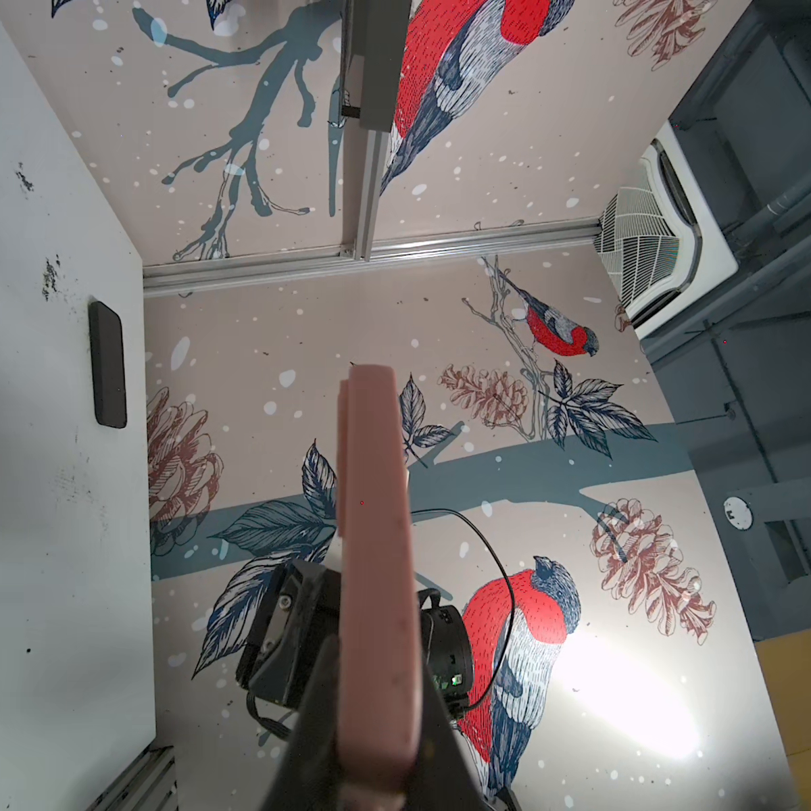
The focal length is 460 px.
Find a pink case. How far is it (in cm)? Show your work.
Position in the image: (380, 691)
Opposite edges: (341, 585), (414, 586)
Size in the image = sqrt((414 - 341)**2 + (586 - 585)**2) = 73 px
Actual size ~ 1.0 cm
Depth = focal length * actual size / size in the image = 460 * 1.0 / 73 = 6.3 cm
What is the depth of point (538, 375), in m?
0.874
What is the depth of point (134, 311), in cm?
75.3
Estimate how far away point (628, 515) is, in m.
0.796
